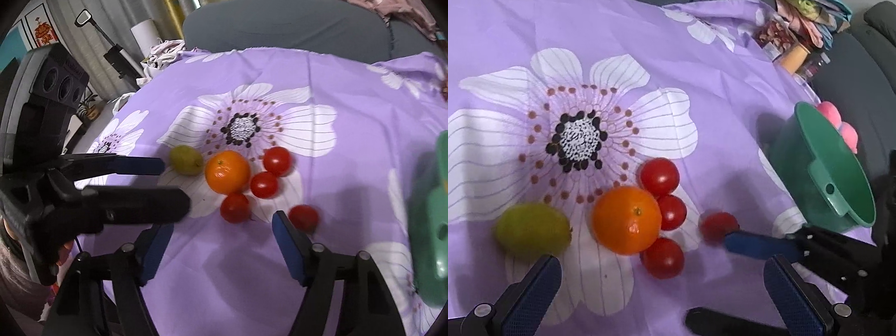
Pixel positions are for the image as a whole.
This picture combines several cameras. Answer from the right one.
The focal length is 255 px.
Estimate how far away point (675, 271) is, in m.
0.166
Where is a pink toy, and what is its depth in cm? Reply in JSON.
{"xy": [849, 135], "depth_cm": 57.9}
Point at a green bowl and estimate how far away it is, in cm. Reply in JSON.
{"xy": [823, 173], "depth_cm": 23.3}
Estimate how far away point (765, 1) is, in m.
0.561
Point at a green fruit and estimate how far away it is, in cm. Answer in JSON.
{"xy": [533, 230], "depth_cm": 12.3}
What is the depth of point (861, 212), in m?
0.306
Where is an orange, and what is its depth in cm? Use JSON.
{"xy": [626, 221], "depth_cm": 14.8}
